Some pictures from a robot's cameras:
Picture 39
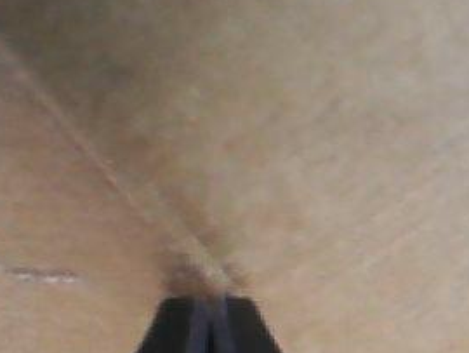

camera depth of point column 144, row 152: 98 millimeters
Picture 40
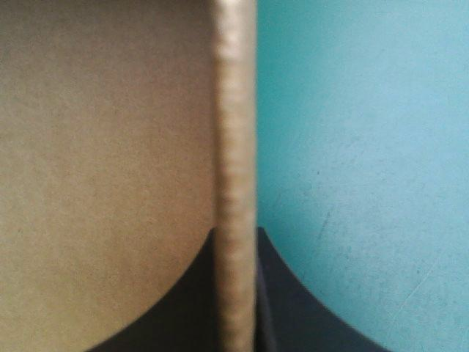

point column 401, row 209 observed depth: 305 millimeters
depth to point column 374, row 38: 360 millimeters
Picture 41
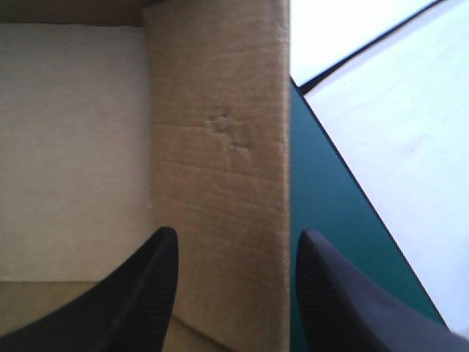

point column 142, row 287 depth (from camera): 82 millimeters
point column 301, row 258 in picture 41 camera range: 113 millimeters
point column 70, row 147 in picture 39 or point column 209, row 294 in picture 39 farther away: point column 209, row 294 in picture 39
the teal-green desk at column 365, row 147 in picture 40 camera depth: 329 millimeters
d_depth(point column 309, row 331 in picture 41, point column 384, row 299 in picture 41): 27 millimeters
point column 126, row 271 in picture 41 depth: 89 millimeters
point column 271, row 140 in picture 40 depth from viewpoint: 355 millimeters
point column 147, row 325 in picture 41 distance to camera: 86 millimeters
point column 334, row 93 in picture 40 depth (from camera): 354 millimeters
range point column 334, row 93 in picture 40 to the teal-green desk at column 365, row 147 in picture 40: 62 millimeters
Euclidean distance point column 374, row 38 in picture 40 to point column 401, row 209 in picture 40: 170 millimeters
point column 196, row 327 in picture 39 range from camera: 107 millimeters
